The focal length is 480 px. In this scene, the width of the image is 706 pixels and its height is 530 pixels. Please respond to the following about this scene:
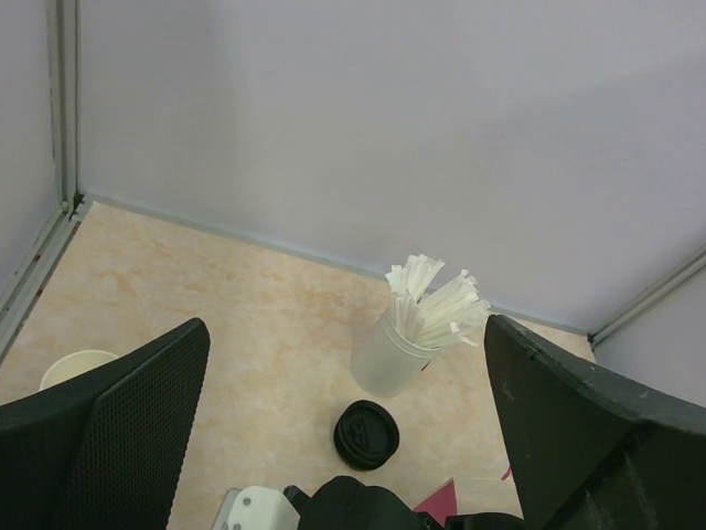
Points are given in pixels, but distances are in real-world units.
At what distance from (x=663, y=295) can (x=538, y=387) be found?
1.132 meters

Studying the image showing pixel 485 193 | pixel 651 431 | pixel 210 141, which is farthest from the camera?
pixel 485 193

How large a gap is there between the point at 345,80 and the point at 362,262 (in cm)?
39.0

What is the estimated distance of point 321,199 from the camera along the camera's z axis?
874mm

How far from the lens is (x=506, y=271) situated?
40.25 inches

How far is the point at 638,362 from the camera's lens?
1068 millimetres

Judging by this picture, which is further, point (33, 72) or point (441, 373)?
point (441, 373)

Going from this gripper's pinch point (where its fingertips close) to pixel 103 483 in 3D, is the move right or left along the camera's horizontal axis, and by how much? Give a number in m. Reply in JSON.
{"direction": "left", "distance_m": 0.042}

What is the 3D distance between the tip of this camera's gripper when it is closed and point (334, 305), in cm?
74.9

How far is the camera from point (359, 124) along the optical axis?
0.764 m

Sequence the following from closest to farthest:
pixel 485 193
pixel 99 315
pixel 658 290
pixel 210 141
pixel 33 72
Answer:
pixel 33 72 < pixel 99 315 < pixel 210 141 < pixel 485 193 < pixel 658 290

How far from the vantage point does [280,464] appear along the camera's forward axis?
66.3 centimetres

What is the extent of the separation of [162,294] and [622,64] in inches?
30.94

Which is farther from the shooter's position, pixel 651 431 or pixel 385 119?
pixel 385 119

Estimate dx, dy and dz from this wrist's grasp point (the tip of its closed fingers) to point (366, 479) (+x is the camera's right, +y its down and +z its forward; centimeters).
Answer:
(2.2, 29.5, 54.8)

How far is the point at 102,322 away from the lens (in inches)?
27.29

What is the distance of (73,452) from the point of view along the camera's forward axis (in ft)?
0.243

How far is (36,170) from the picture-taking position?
71.4cm

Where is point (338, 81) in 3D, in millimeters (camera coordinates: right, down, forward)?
(-23, -275, 712)

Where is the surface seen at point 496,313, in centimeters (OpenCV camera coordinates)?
(32.5, 10.8, 108.2)

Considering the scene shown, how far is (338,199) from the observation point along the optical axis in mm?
874

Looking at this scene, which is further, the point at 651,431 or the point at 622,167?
the point at 622,167

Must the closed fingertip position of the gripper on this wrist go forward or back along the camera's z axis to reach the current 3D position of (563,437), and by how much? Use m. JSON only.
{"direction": "back", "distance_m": 0.054}

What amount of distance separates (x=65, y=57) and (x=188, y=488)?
61.0 cm

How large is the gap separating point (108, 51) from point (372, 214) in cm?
49.7

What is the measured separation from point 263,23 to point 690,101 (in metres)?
0.662

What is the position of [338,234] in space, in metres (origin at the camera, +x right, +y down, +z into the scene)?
(-0.030, -0.060, 0.939)
